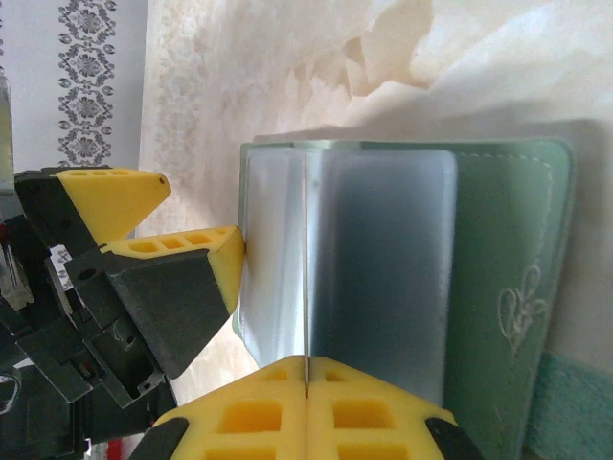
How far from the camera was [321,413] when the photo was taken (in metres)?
0.066

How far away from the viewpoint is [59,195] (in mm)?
216

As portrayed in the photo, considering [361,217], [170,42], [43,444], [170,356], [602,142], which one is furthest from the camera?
[170,42]

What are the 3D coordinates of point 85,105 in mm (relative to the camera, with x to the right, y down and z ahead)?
(-333, -193, 563)

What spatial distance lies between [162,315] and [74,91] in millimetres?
553

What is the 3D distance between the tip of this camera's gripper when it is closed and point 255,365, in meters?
0.115

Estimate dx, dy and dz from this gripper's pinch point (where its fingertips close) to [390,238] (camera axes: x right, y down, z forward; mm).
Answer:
(20, -34, 2)

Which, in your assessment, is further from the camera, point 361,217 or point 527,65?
point 361,217

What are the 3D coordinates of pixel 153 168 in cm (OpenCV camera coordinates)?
(-18.5, -8.0, 45.3)

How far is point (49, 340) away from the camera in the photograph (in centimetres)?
14.2

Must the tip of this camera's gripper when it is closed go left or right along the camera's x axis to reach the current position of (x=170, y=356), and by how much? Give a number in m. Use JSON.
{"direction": "left", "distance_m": 0.056}

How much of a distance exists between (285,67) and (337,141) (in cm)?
5.8

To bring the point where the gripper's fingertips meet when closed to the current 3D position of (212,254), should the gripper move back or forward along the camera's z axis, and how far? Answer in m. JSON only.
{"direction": "forward", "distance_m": 0.059}

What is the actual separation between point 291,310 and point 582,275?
0.091 meters

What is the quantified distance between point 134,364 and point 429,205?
133 mm

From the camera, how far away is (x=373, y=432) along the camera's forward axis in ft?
0.197

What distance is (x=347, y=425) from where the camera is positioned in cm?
7.3

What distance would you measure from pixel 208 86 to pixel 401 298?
23.7 cm

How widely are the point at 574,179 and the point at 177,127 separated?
34.2 centimetres

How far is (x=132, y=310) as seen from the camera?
0.451 feet

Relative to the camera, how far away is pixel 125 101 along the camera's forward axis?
0.588m

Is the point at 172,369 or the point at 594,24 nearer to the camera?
the point at 594,24

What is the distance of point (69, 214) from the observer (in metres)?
0.222

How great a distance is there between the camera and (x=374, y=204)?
0.098m

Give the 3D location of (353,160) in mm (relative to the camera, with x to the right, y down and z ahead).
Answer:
(13, -20, 103)

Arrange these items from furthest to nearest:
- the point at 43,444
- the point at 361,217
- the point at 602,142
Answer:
1. the point at 43,444
2. the point at 361,217
3. the point at 602,142
